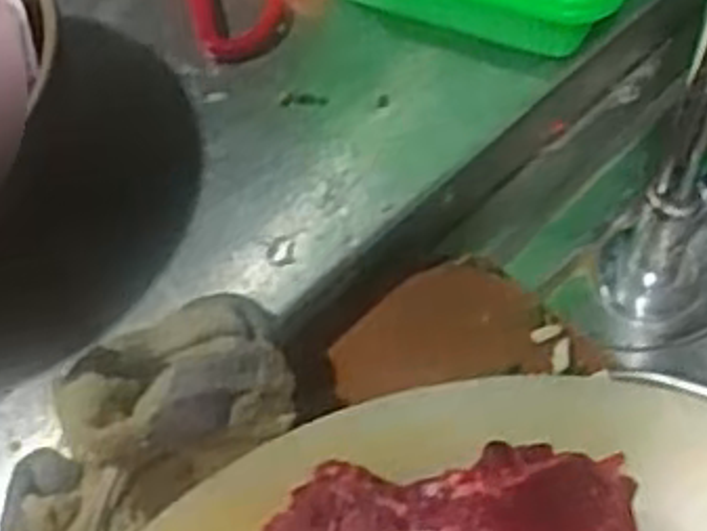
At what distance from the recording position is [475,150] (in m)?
0.573

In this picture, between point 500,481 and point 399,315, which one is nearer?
point 500,481

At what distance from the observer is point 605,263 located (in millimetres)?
599

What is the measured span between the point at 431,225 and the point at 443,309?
0.045 metres

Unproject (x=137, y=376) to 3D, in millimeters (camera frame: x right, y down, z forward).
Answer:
(-88, 45, 496)

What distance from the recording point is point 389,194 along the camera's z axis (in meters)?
0.566

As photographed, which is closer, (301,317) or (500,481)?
(500,481)

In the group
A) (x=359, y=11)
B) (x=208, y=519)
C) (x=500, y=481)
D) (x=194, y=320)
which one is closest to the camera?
(x=500, y=481)

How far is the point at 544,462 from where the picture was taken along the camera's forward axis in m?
0.427

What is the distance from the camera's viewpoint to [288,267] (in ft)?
1.814

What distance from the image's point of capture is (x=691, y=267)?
1.943 feet

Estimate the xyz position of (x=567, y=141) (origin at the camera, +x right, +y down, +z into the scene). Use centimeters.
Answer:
(11.5, -6.6, 63.1)

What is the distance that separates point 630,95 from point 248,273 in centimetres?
24.4

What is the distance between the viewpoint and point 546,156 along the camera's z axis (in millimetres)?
624

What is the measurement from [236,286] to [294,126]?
0.318 ft

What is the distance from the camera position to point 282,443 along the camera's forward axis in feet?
1.591

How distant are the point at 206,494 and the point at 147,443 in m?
0.030

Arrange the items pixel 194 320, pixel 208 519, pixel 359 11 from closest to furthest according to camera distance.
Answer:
pixel 208 519 < pixel 194 320 < pixel 359 11

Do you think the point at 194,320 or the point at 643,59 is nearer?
the point at 194,320

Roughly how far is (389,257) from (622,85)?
0.178 meters

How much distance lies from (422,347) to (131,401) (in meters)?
0.143

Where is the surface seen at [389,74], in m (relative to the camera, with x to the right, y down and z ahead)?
(0.018, -0.098, 0.607)

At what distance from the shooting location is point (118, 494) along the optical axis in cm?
47.9
